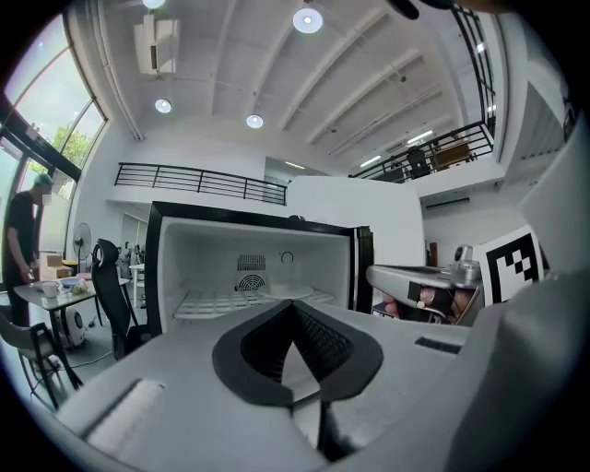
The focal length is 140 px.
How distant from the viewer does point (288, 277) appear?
458 mm

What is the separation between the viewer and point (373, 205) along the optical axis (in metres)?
2.10

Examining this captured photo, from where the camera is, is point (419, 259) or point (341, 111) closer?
point (419, 259)

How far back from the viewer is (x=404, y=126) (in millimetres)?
3536

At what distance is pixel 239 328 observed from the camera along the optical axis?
2.56 inches

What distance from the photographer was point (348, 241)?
332mm

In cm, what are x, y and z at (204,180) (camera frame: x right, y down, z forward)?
(-260.6, -155.2, 348.1)

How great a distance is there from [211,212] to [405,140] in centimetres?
671.8

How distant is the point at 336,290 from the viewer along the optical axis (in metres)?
0.34

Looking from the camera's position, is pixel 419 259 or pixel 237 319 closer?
pixel 237 319

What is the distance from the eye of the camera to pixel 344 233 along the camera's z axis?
328mm

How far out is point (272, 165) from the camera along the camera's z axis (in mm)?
4789

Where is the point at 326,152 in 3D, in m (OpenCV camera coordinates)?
(1.493, -3.707, 5.736)

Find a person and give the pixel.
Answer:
(19, 240)

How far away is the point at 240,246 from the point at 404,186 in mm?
2305

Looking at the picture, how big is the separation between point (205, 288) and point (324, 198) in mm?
3113

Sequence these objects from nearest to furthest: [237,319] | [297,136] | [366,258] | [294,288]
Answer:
[237,319]
[366,258]
[294,288]
[297,136]

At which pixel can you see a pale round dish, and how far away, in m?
[283, 291], 0.347 m

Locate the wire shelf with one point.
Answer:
[208,305]

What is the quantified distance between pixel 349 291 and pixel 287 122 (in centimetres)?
555.5
